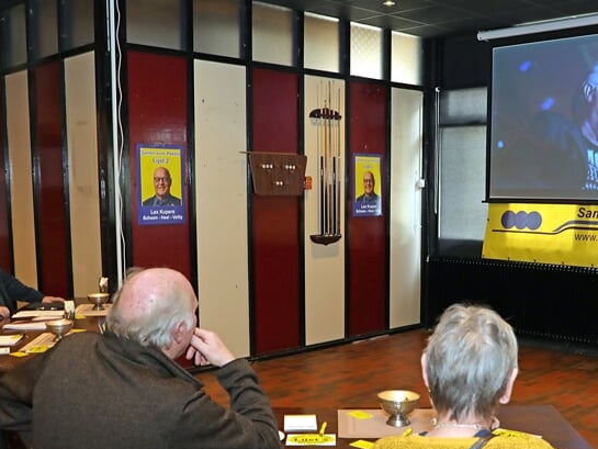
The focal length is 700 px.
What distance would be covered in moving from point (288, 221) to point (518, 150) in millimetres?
2438

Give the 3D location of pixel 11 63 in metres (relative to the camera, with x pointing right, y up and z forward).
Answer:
(-2.72, 1.53, 7.12)

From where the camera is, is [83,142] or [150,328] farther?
[83,142]

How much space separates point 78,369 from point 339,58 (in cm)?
564

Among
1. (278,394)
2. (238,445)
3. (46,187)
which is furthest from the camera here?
(46,187)

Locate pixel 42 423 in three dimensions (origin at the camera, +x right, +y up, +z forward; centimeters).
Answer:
(-67, -52, 189)

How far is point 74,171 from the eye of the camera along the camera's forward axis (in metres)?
6.20

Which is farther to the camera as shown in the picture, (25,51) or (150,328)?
(25,51)

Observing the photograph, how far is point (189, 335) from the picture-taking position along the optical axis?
2078 mm

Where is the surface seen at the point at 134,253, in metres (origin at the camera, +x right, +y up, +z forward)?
(-1.30, -0.23, 5.76)

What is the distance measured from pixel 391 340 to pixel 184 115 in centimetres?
315

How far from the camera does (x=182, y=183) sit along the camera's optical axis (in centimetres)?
602

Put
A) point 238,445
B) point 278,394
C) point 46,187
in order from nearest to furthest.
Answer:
1. point 238,445
2. point 278,394
3. point 46,187

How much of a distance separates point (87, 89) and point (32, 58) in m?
1.13

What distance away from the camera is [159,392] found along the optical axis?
1.81 meters

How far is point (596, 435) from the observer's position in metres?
4.31

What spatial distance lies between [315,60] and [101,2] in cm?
208

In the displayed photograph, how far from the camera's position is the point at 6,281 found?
4.97 m

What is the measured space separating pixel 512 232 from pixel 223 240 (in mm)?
3001

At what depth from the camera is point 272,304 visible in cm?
664

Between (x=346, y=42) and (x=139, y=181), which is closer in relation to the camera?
(x=139, y=181)

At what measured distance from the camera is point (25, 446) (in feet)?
8.45

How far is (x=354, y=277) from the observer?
7.30m
